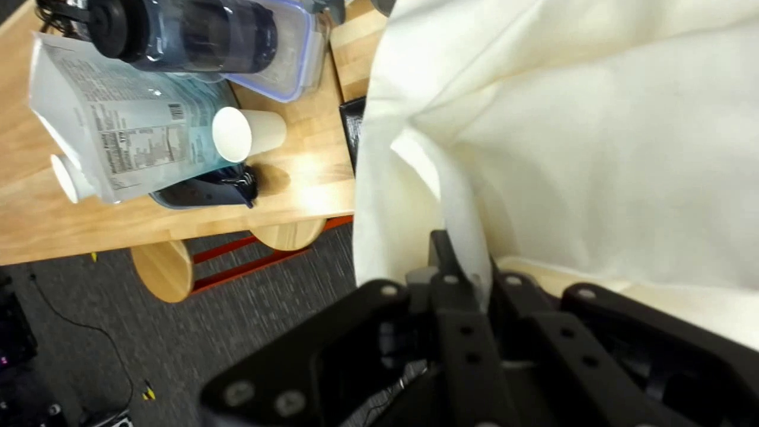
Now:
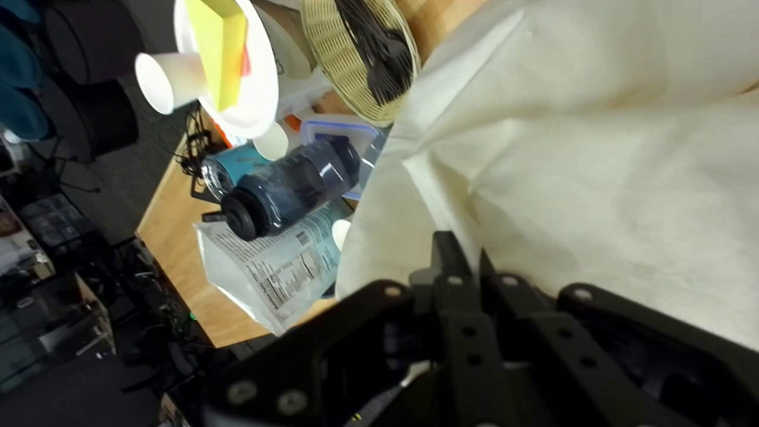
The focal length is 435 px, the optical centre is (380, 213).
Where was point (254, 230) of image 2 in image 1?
[124, 44]
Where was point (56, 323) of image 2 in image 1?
out of view
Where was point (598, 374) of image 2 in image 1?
on the gripper
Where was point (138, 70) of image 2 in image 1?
out of view
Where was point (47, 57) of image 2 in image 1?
out of view
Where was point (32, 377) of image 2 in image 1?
out of view
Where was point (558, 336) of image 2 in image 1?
on the gripper
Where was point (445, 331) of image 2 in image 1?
on the gripper
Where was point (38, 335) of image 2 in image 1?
out of view
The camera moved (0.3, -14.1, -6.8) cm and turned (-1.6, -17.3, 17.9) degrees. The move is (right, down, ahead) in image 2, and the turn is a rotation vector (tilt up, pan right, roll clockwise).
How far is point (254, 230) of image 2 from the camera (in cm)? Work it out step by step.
Same point in image 1: (124, 44)
Lens distortion: small
Without the rotation = (124, 44) rotated by (1.6, 17.3, -17.9) degrees = (240, 111)
Parallax in y = 111 - 230 = -119 px
Pixels from centre = 111 - 213 = -102 px
Depth = (focal length * move down - pixels from centre * move ahead) / parallax = (435 * (-14.1) - (-102) * (-6.8)) / (-119) = (-6133.5 - 693.6) / (-119) = -6827.1 / (-119) = 57.4 cm
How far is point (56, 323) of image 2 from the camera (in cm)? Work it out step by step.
Same point in image 1: out of view, so can't triangulate
Estimated depth ≈ 578.1 cm
